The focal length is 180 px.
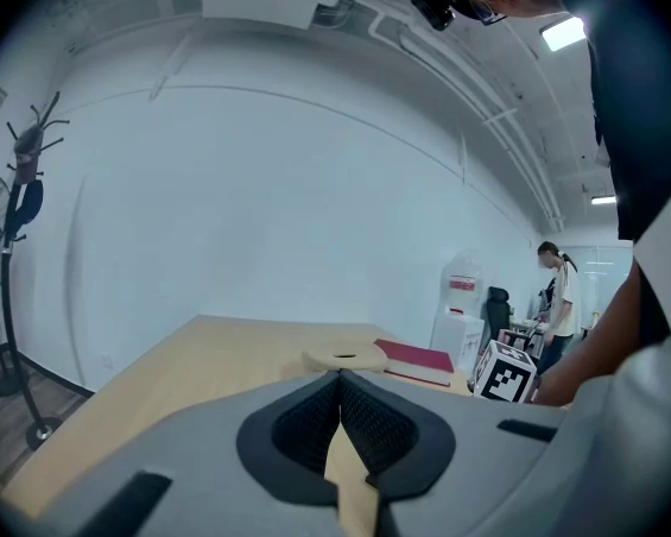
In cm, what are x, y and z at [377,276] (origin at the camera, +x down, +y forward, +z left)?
(4.7, 110.3, -25.9)

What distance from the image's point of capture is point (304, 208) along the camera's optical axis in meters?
0.941

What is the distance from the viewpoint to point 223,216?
2.617ft

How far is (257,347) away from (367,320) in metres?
0.717

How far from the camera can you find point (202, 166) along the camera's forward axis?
74.5 centimetres

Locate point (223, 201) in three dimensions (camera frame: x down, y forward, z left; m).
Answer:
(-0.346, 0.795, 0.560)

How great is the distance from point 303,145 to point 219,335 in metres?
1.062

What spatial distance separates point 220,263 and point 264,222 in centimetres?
30.0

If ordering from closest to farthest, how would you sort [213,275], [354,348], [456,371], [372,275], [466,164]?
[354,348] → [456,371] → [213,275] → [372,275] → [466,164]

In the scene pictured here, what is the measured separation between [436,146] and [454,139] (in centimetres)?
42.4

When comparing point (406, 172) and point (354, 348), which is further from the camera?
point (406, 172)

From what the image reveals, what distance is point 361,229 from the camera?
1.062 m

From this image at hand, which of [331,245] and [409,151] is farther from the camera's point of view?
[409,151]

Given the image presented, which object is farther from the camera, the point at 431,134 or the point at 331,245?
the point at 431,134

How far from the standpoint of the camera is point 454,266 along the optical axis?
4.111 ft

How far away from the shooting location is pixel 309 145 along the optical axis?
0.945 meters

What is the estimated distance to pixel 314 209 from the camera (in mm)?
960

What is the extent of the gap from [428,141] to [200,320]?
2047mm

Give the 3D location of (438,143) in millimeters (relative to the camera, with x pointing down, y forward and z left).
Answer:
(-1166, 1353, -947)

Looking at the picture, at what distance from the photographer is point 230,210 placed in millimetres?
809

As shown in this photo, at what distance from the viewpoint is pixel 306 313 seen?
37.44 inches

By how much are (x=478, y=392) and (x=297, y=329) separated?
2.428ft

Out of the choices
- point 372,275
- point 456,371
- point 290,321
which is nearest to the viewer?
point 456,371
